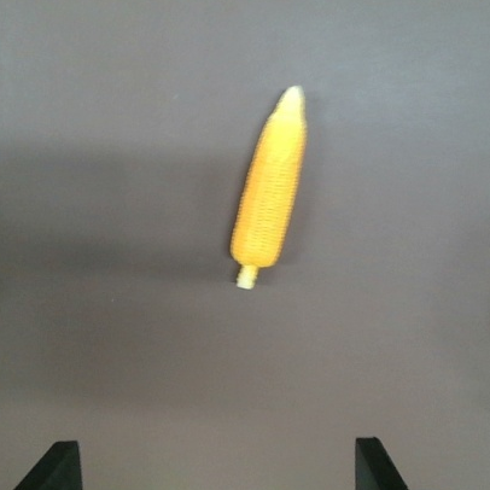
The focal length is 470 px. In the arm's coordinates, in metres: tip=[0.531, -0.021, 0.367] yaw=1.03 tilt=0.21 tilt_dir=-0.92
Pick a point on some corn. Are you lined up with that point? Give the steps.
Corn: at (275, 169)
Spot straight below the gripper: (262, 233)
Offset right in the picture ~ 0.014 m
Offset up in the picture ~ 0.064 m
Picture right, in the arm's axes = (cos(yaw), sin(yaw)) = (cos(1.03), sin(1.03)) = (0.515, 0.857)
Picture up, in the arm's axes = (-sin(yaw), cos(yaw)) = (-0.857, 0.515)
Move = offset right * picture right + offset up * picture up = 0.014 * (0.515, 0.857) + 0.064 * (-0.857, 0.515) = (-0.048, 0.045) m
Target = tip + move = (0.531, -0.021) + (-0.048, 0.045) = (0.483, 0.024) m
Distance to move = sqrt((-0.048)**2 + 0.045**2) = 0.066 m
Lined up (within 0.02 m)? 0.066 >= 0.02, so no
